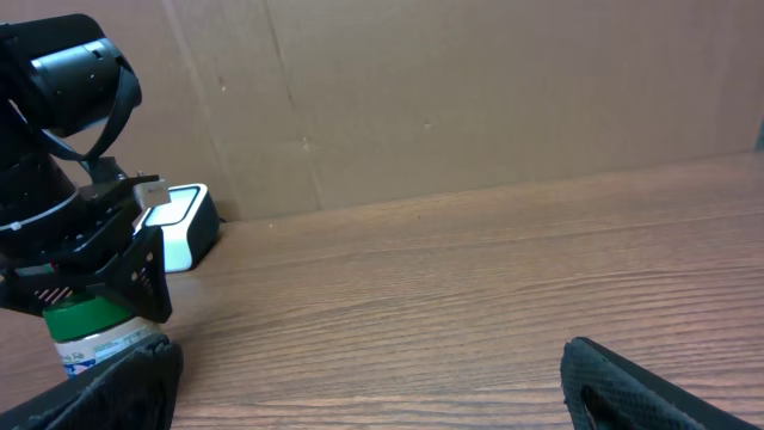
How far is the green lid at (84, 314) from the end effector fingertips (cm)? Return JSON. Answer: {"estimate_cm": 27.8}
